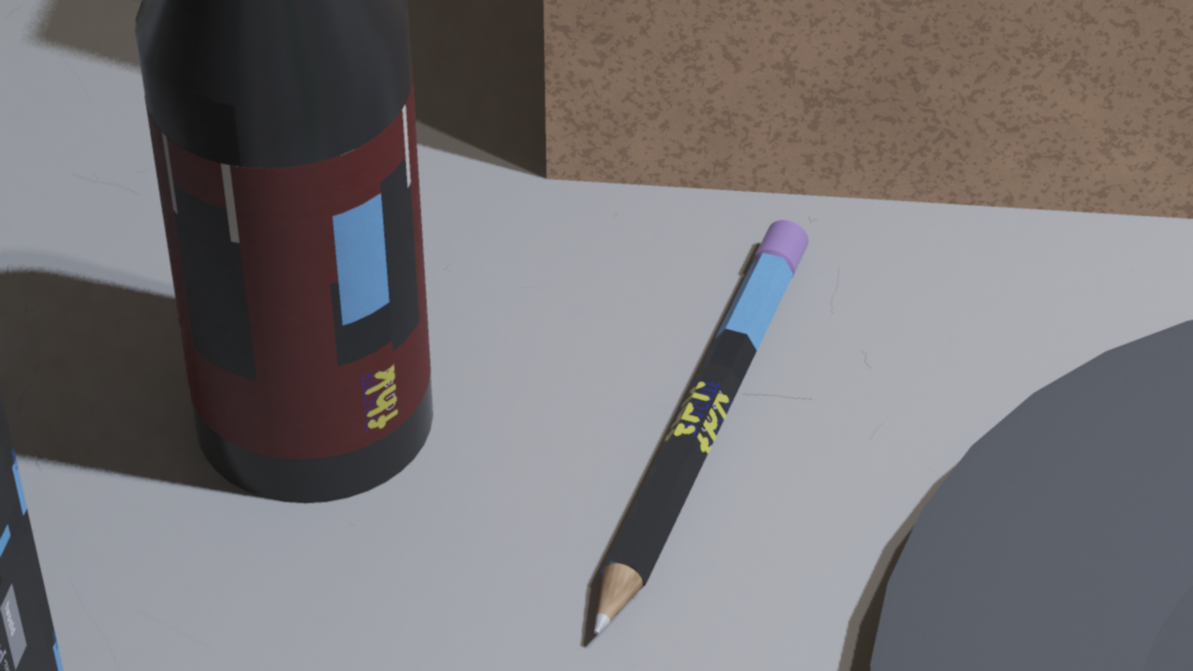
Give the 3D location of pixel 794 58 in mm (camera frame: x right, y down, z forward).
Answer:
(49, -69, 661)

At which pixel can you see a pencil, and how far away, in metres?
(699, 420), 0.620 metres

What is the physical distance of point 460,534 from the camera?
60.8 cm

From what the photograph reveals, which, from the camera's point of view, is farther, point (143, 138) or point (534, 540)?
point (143, 138)

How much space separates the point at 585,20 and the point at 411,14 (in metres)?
0.102

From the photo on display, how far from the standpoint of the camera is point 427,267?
67.2 centimetres

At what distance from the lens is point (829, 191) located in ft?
2.266

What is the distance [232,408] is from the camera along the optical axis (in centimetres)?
59.9

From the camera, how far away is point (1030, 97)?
663 millimetres

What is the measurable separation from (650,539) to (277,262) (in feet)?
0.346

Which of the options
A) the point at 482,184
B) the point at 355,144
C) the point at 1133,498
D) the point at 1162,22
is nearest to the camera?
the point at 355,144

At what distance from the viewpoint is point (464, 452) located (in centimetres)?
62.6

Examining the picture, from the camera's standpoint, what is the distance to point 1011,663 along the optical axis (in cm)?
56.7

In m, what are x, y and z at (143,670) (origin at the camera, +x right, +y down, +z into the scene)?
(-0.099, 0.073, 0.580)

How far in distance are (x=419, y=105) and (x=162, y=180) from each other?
16.2 centimetres

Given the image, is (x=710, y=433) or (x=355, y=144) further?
(x=710, y=433)

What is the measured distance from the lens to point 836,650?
1.915 feet

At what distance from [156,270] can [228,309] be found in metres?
0.102
